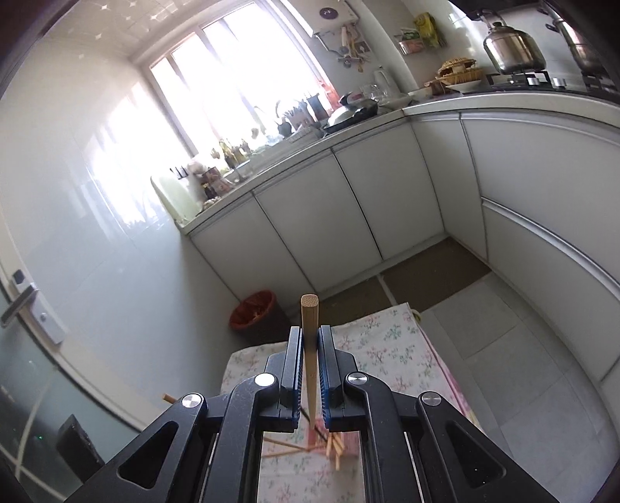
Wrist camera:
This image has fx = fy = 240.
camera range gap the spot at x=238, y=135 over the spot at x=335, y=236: 25.8 centimetres
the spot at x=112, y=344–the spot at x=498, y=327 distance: 128.7 centimetres
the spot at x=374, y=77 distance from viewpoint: 111.3 centimetres
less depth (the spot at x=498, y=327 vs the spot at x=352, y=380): The spot at x=352, y=380
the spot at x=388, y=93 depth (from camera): 105.3 centimetres
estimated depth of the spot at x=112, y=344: 46.2 centimetres
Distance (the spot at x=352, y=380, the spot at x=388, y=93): 153.0 centimetres
